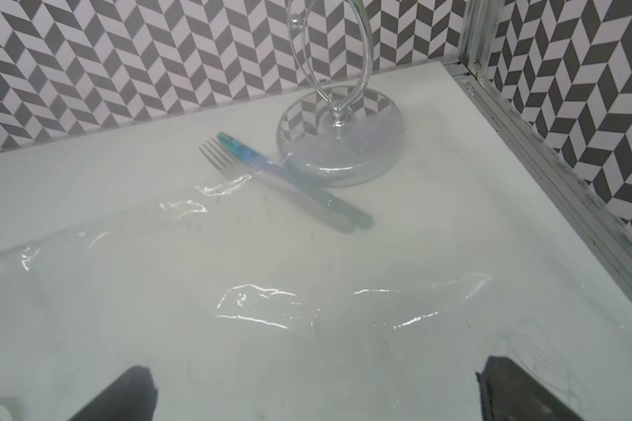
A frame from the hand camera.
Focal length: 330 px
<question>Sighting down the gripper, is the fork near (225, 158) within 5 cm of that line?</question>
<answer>No.</answer>
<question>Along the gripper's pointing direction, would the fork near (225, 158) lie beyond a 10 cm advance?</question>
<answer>Yes.</answer>
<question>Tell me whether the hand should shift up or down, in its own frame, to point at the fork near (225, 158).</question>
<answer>Down.</answer>
